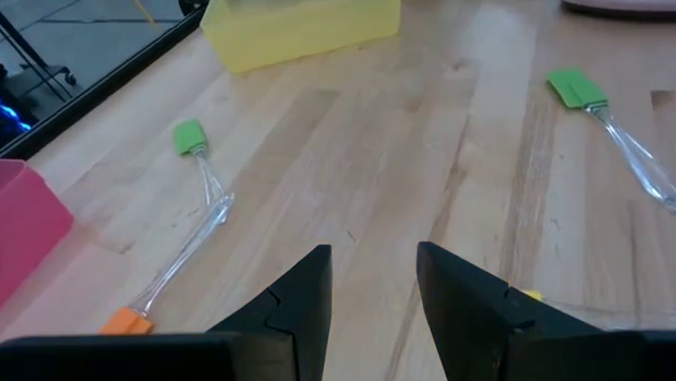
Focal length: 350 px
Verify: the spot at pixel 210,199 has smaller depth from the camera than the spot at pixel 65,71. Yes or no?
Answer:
yes
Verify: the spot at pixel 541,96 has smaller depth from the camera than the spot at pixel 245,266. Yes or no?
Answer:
no
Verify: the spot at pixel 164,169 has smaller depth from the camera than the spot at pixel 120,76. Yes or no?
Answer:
yes
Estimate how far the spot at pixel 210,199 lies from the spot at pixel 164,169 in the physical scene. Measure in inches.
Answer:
approximately 3.3 inches
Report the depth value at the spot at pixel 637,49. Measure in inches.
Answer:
approximately 13.8 inches
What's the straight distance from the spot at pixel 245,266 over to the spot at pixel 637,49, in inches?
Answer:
approximately 16.9 inches
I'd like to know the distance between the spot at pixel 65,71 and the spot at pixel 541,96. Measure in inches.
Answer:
approximately 148.7 inches
